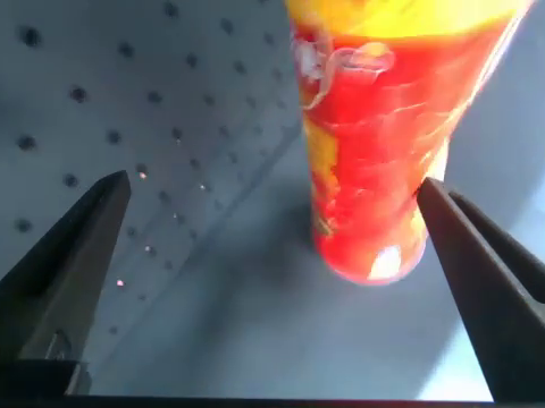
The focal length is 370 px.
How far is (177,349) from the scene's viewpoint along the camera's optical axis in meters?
0.213

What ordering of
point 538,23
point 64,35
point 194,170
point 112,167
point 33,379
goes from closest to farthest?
point 33,379
point 64,35
point 112,167
point 194,170
point 538,23

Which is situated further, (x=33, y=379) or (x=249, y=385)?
(x=249, y=385)

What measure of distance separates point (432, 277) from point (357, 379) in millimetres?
73

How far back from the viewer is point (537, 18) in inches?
12.77

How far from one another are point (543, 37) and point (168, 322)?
35.9 centimetres

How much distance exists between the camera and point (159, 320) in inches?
8.78

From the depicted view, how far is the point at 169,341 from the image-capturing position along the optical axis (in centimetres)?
21.6

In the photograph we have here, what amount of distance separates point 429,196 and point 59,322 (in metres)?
0.113

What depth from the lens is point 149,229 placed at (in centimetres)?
19.1

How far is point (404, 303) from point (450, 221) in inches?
4.66

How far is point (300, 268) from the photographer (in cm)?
23.2

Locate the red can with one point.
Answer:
[387,147]

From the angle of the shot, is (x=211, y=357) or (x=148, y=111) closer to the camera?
(x=148, y=111)

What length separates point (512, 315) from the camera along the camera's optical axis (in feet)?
0.276

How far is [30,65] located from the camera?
0.108m

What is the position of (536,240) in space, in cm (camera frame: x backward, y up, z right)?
(-22.7, -2.2, 15.4)

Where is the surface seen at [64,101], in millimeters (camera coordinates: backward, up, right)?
(-122, 35, -72)
